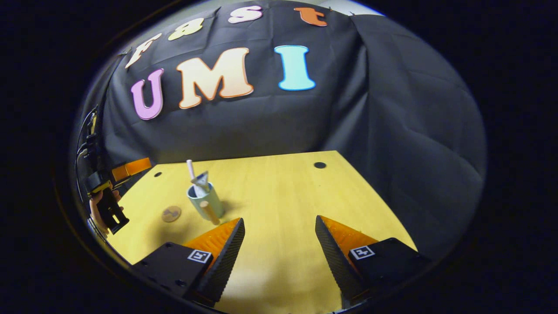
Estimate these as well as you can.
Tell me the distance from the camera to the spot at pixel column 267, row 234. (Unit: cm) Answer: 29.5 cm.
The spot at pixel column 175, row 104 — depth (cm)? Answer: 47.8 cm.
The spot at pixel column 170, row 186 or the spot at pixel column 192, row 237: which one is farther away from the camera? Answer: The spot at pixel column 170, row 186.
